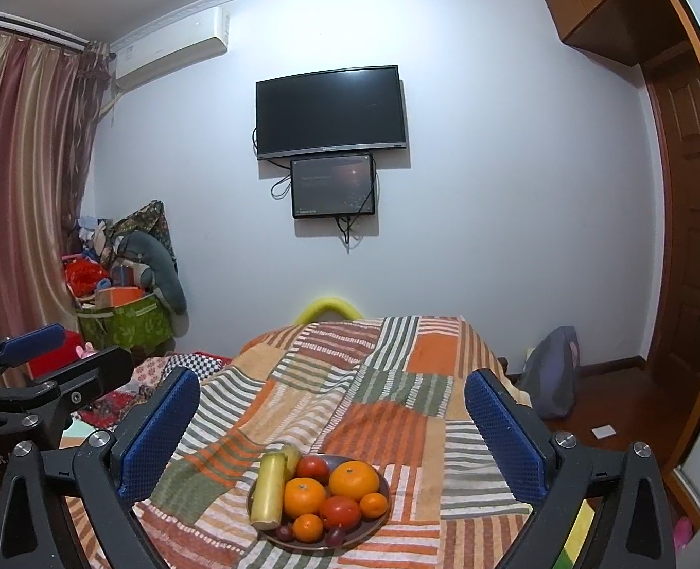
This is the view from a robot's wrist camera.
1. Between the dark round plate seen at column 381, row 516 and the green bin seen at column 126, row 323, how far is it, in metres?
About 1.541 m, straight-line.
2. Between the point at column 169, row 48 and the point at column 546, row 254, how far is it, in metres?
About 2.428 m, straight-line.
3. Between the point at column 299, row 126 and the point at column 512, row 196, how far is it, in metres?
About 1.094 m, straight-line.
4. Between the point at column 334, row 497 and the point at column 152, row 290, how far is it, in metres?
About 1.669 m, straight-line.
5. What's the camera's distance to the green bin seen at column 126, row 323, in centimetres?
131.7 cm, roughly.
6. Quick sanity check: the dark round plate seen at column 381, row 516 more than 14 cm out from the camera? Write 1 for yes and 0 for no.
1
